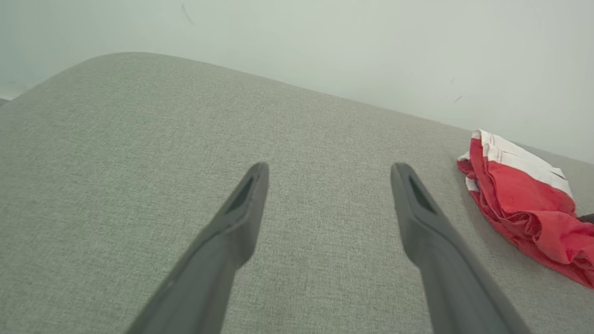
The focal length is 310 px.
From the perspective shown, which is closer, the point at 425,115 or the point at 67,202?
the point at 67,202

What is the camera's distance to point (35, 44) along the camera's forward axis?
0.623 meters

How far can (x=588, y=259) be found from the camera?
0.793 feet

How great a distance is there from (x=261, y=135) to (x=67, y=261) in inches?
7.36

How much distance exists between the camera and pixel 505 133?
0.648 m

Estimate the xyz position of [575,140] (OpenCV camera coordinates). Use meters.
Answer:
(0.643, -0.058, 0.640)

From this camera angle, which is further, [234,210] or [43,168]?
[43,168]

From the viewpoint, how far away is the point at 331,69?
0.596 meters

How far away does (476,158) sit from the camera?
1.010 ft

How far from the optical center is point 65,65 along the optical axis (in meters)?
0.647

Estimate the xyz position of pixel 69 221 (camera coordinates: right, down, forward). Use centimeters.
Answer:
(-15.6, 3.7, 22.4)

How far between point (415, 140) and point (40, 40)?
737mm

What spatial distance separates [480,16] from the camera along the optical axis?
50.4 cm

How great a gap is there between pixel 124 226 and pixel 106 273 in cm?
3.5

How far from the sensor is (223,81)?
41.7 cm

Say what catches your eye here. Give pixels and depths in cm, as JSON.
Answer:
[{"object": "garment", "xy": [528, 207], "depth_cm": 26.6}]

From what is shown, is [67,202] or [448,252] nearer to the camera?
[448,252]

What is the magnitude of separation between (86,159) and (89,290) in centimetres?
12.0
